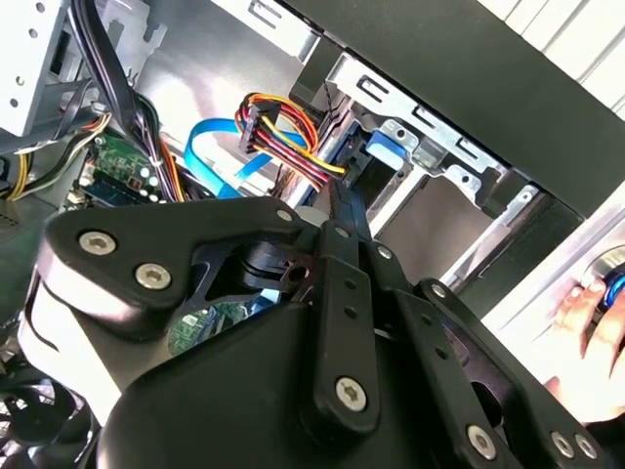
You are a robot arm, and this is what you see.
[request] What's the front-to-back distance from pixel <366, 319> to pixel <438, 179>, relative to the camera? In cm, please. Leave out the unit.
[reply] 20.4
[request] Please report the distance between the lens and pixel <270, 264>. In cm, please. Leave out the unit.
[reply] 11.7
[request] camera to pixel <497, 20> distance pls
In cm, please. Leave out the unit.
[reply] 12.9
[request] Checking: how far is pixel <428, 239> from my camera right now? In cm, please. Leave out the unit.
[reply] 25.8
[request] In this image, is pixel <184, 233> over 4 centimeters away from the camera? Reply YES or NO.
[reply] YES.
